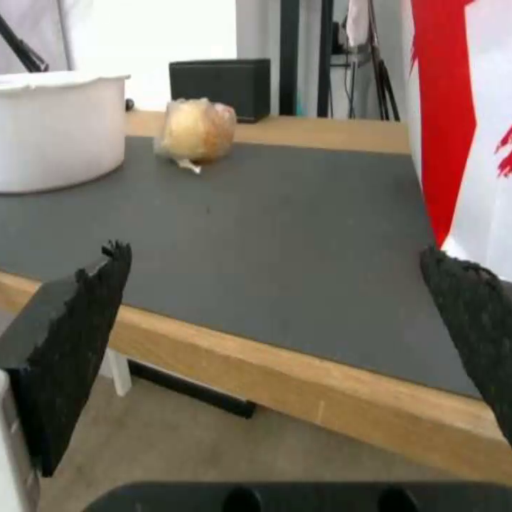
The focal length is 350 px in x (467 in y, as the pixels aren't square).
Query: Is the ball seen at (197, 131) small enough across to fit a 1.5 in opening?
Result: no
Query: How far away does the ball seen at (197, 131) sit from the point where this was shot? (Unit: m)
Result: Around 0.467 m.
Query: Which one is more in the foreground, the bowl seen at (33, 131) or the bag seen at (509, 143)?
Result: It's the bag.
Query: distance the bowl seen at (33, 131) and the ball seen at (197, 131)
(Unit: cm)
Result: approx 19.1 cm
